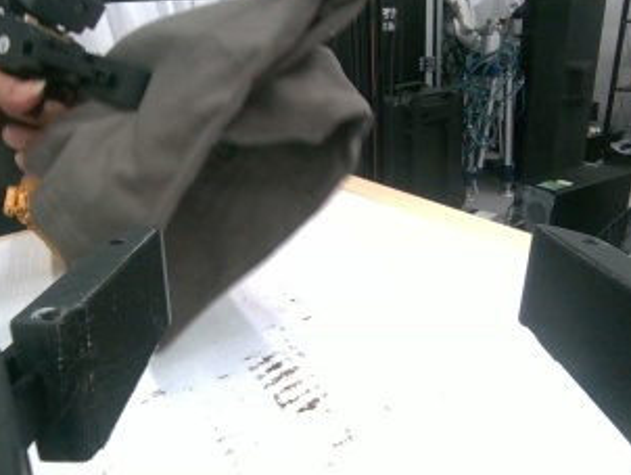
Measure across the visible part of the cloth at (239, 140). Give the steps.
Actual size ≈ 14.6 cm
Opposite edges: (134, 34), (311, 212)
Apparent size = √((311 − 134)² + (212 − 34)²) = 251 px
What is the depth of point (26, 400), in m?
0.06
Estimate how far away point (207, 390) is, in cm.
30.3
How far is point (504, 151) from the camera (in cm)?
239.6
